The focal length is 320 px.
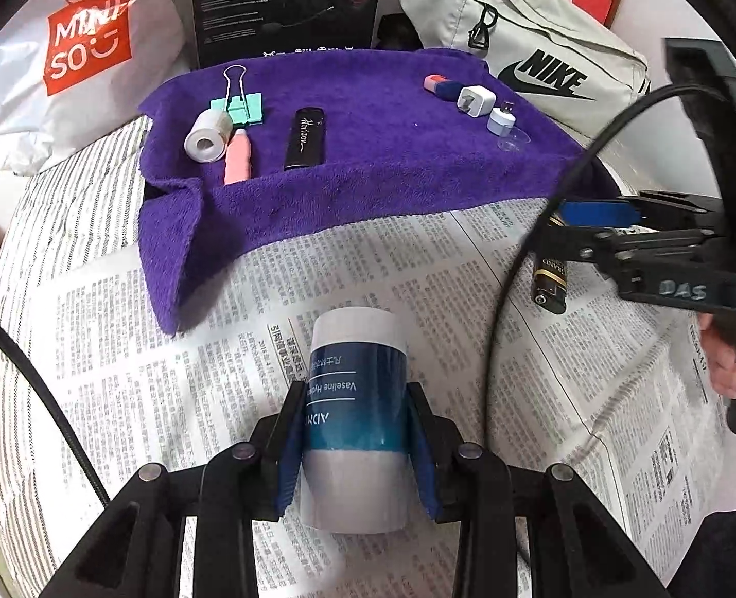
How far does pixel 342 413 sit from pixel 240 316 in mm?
73

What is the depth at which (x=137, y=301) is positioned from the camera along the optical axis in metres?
0.129

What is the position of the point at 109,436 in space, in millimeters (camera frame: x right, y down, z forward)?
(-115, 60, 95)

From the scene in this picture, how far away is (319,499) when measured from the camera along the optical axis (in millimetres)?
80

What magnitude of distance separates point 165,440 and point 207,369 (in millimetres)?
37

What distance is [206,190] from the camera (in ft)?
0.393

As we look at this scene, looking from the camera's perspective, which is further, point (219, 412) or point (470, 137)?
point (470, 137)

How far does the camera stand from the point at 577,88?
27.2 cm

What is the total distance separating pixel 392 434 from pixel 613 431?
13.7 centimetres

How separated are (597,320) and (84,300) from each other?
0.304 meters

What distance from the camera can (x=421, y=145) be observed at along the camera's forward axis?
0.215m

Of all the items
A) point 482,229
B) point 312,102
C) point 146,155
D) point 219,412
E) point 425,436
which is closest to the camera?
point 425,436

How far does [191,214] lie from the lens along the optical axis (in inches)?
4.46

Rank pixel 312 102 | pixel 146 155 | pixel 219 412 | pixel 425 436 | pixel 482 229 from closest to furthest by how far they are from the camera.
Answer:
pixel 425 436 < pixel 219 412 < pixel 146 155 < pixel 482 229 < pixel 312 102

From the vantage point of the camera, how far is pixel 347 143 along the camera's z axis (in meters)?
0.203

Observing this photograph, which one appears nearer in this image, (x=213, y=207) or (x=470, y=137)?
(x=213, y=207)

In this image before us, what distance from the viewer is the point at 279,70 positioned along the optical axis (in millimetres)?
232

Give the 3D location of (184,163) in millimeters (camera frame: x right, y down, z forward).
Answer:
(-113, -86, 160)

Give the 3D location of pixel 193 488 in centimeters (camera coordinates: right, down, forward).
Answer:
(-4.6, 5.0, 6.3)

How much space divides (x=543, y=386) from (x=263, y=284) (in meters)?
0.147

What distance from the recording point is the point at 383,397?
0.094m

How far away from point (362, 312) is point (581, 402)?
0.127 m

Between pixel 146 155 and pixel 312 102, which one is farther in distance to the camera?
pixel 312 102
